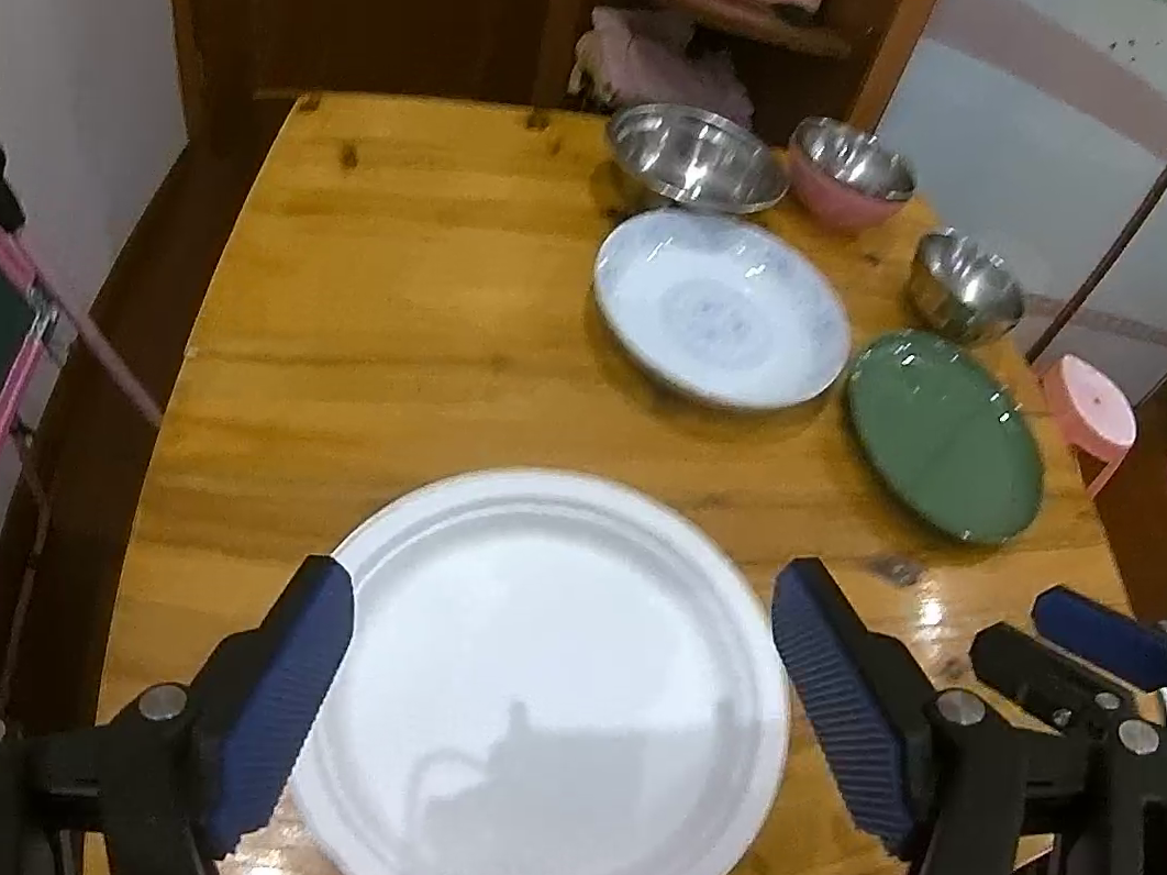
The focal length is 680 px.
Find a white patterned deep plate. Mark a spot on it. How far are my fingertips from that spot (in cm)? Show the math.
Where the fingertips would meet: at (552, 570), depth ≈ 13.1 cm
White patterned deep plate: at (720, 306), depth ≈ 46.2 cm
Forward = object depth - fingertip depth = 46.2 - 13.1 = 33.1 cm
Right of the fingertips ≈ 11.7 cm
Down from the fingertips ≈ -9.6 cm
Distance = √(forward² + right² + down²) = √(33.1² + 11.7² + (-9.6)²) = 36.4 cm
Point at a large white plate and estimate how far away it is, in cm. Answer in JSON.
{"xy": [547, 702], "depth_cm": 28.1}
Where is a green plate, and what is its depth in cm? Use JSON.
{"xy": [943, 434], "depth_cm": 42.5}
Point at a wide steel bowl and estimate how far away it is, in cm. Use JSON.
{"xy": [696, 157], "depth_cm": 54.9}
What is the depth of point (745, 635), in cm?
30.1
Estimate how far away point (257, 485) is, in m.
0.328
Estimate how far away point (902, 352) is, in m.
0.455
